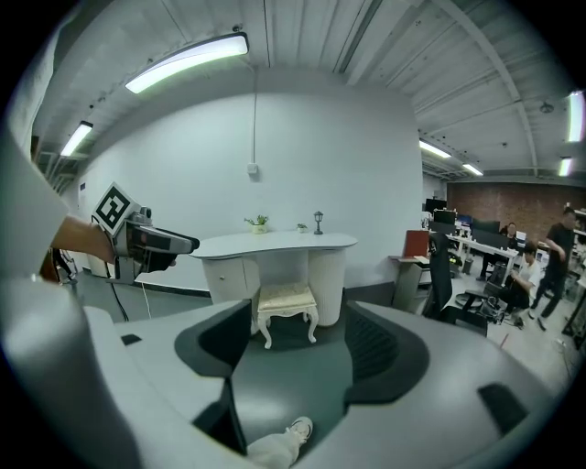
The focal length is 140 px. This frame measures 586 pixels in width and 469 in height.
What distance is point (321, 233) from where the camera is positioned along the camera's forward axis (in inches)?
45.21

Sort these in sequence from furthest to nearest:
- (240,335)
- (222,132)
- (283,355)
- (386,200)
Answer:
(386,200)
(222,132)
(283,355)
(240,335)

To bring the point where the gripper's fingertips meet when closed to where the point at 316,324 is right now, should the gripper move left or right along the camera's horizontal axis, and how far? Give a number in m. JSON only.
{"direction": "right", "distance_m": 0.150}

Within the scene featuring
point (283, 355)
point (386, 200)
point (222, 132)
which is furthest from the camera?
point (386, 200)

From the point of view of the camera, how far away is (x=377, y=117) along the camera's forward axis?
116.3 centimetres

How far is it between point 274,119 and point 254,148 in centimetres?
36.2

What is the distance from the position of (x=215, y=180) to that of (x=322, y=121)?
1216mm

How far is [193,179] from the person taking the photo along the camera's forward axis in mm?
1167

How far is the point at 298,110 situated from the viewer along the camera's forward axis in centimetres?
110.9

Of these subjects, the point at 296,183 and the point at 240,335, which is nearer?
the point at 240,335

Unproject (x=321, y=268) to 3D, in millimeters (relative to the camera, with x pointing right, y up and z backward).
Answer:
(184, -246, -953)

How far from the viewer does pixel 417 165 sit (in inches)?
51.30

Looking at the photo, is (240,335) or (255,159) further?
(255,159)

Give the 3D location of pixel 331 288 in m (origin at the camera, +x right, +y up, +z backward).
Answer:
(0.269, -0.404, -0.978)

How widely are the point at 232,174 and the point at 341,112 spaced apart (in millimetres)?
1306

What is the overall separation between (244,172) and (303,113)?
0.847 m

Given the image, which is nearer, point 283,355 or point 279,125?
point 283,355

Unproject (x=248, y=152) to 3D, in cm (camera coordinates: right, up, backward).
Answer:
(-44.7, 77.3, -116.4)

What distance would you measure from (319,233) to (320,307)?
60.7 cm

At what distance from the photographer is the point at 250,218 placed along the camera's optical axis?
4.224 ft

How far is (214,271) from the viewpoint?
0.775 metres

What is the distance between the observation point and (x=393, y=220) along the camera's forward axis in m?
1.412

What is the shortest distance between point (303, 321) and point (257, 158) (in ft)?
5.131

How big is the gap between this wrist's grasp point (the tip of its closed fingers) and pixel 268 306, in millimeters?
806

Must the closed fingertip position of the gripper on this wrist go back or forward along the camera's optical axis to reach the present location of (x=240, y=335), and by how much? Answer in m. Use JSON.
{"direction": "back", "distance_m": 0.031}

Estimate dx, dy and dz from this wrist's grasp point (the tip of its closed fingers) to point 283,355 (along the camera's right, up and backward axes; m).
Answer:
(-0.083, -0.824, -0.698)

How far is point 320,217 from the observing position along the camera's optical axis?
1121mm
